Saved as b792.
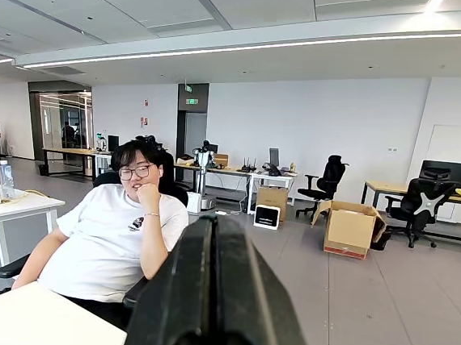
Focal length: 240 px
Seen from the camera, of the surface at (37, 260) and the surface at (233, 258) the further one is the surface at (37, 260).
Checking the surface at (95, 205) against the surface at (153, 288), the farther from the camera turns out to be the surface at (95, 205).
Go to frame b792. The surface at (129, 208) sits 0.92 metres from the camera.
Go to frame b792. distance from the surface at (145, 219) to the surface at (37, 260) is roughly 0.45 metres
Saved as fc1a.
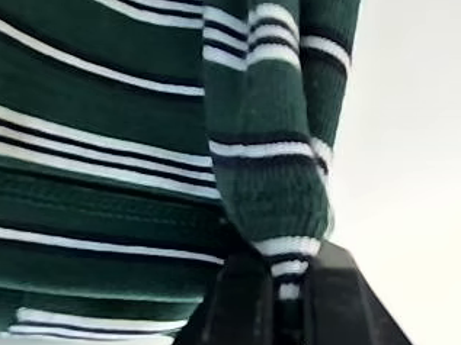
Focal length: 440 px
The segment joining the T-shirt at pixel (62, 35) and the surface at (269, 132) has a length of 0.07 metres.
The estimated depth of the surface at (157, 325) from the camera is 0.11 metres.
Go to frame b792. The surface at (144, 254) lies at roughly 0.78 metres from the camera.
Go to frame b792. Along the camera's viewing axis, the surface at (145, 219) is 0.82 metres out.
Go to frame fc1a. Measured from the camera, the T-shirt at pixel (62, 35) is 0.13 metres away.
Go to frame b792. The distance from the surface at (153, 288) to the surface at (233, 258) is 0.02 metres.
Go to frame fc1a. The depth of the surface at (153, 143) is 0.12 metres.
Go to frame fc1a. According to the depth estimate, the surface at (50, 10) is 0.13 metres from the camera.
